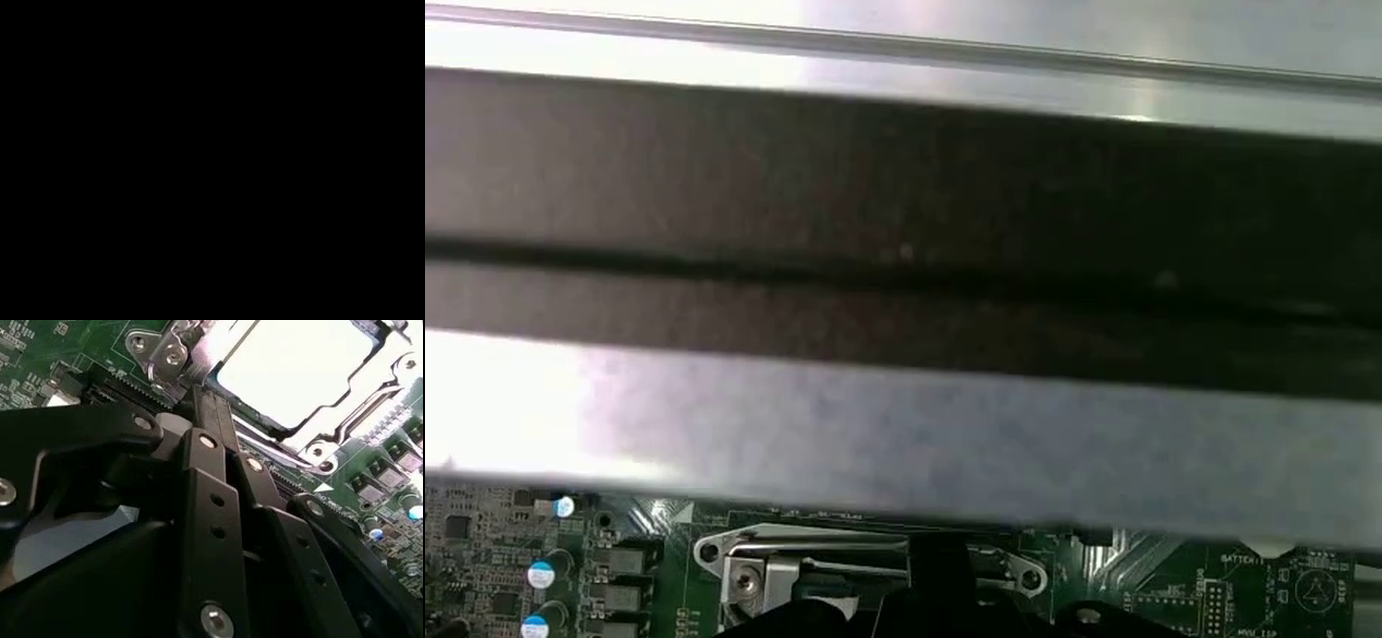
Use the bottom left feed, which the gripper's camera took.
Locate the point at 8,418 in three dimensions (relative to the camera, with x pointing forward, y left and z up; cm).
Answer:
(8.7, 4.3, 1.3)

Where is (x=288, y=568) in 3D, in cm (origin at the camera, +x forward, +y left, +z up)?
(9.0, -1.5, -1.8)

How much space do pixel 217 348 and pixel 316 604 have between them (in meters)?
0.096

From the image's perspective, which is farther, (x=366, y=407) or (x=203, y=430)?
(x=366, y=407)

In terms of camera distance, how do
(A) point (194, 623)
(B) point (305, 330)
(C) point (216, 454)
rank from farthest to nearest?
(B) point (305, 330), (C) point (216, 454), (A) point (194, 623)

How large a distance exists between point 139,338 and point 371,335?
3.19 inches

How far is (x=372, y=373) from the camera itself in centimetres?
15.8

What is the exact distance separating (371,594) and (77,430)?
0.078 metres

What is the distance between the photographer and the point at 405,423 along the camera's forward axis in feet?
0.588

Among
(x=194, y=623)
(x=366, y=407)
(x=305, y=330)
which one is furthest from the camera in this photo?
(x=366, y=407)

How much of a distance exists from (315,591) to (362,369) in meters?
0.099

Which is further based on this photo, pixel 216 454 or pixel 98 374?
pixel 98 374

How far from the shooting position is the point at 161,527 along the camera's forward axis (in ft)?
0.298

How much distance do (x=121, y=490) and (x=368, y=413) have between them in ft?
0.349

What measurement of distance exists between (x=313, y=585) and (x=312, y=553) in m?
0.011

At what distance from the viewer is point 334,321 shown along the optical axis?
0.470 feet

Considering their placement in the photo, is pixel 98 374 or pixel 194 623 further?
pixel 98 374

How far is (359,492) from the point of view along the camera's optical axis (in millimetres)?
192

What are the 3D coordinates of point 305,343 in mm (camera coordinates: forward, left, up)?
(147, -32, 46)

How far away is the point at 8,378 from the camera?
0.159m

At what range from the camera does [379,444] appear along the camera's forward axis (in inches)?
7.29

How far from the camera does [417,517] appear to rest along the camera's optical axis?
20.1 cm

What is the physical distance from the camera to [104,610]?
0.226ft
